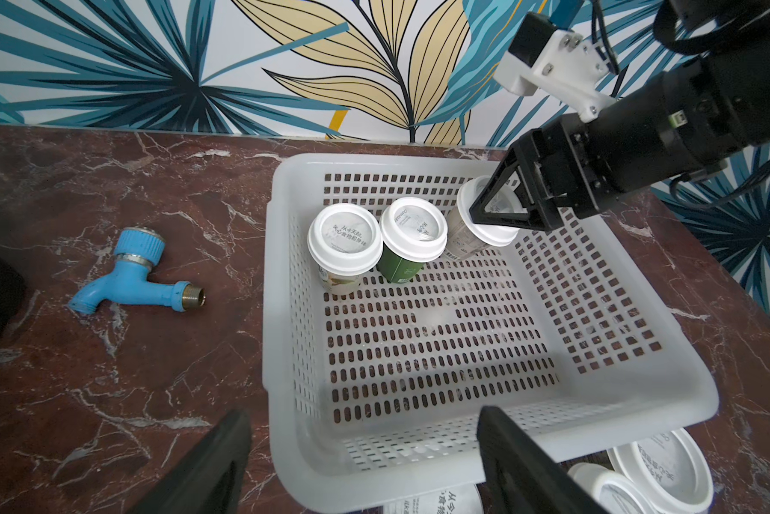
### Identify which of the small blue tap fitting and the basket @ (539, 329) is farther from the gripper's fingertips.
The basket.

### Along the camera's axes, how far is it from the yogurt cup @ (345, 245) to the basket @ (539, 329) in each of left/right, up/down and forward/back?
Right 23.0 centimeters, down 9.2 centimeters, forward 8.1 centimeters.

